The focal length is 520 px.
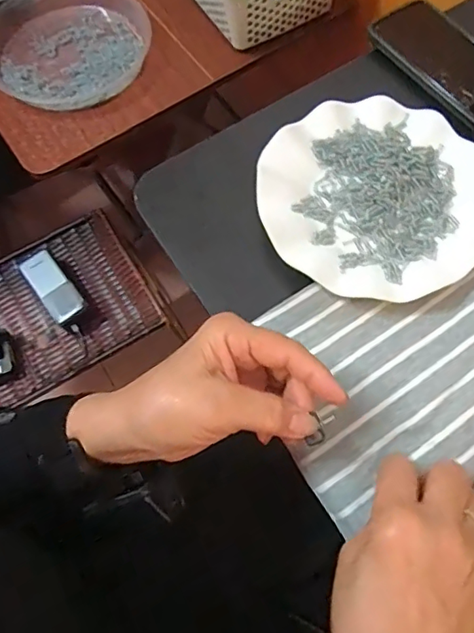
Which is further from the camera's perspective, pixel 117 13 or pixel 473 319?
pixel 117 13

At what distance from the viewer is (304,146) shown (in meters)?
0.422

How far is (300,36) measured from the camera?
783mm

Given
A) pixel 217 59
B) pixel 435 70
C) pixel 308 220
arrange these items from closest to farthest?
1. pixel 308 220
2. pixel 435 70
3. pixel 217 59

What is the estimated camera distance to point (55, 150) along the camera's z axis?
2.348ft

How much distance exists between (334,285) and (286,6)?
1.783 feet

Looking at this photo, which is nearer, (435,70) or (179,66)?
(435,70)

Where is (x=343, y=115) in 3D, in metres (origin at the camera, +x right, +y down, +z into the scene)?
(0.091, -0.172, 0.426)

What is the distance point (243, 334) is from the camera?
0.301 metres

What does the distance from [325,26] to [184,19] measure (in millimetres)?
226

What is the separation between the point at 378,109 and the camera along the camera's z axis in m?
0.427

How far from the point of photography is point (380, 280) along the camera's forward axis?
14.83 inches

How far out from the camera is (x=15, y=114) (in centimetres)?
74.7

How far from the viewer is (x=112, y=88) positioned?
2.437ft

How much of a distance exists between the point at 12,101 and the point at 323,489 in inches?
26.66

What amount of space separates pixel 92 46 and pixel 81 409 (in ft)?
2.180

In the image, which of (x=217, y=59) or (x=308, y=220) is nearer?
(x=308, y=220)

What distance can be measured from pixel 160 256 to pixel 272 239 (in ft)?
2.892

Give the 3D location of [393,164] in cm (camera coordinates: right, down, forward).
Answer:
(12.9, -12.5, 40.8)

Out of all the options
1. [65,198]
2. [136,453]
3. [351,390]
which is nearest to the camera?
[136,453]

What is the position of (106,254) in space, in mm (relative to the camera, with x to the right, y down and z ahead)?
(-217, -107, 902)

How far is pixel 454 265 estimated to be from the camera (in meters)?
0.373

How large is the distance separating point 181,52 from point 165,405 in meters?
0.605
